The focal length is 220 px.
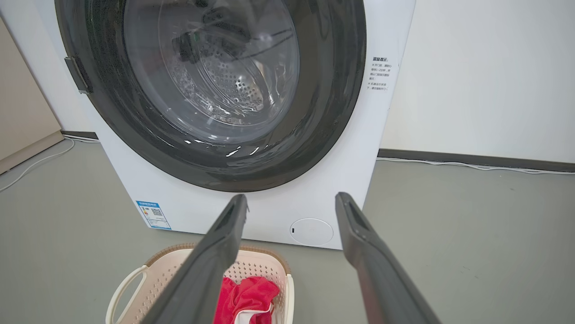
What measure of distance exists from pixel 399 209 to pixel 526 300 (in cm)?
34.0

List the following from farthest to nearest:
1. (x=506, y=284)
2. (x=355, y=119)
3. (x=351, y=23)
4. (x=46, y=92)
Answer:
(x=46, y=92) > (x=506, y=284) > (x=355, y=119) > (x=351, y=23)

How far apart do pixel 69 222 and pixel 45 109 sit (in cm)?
81.7

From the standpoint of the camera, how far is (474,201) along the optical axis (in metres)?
0.71

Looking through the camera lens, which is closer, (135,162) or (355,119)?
(355,119)

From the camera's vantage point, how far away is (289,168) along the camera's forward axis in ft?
1.38

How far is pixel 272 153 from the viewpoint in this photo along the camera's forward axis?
415 millimetres

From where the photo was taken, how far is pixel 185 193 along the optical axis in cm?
54.2

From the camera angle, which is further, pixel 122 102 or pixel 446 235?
pixel 446 235

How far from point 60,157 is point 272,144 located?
50.29 inches

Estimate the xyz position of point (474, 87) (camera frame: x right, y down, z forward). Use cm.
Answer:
(64.0, -25.7, 73.6)

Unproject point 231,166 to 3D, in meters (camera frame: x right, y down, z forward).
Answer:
(-0.113, 0.008, 0.444)

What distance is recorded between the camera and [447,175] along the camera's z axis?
32.37 inches

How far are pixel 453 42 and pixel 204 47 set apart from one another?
0.74m

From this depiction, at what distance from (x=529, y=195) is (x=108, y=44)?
1.22 m

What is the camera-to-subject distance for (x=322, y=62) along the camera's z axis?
31.1 centimetres

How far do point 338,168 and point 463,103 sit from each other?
2.214ft

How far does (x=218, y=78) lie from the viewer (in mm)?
404

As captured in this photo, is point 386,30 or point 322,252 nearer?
point 386,30

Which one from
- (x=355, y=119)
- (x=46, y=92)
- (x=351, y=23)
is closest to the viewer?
(x=351, y=23)

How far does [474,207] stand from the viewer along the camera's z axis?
691 mm

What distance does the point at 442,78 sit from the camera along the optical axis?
73.4cm

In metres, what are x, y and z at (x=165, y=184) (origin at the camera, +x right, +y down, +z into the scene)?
(-0.294, 0.053, 0.532)
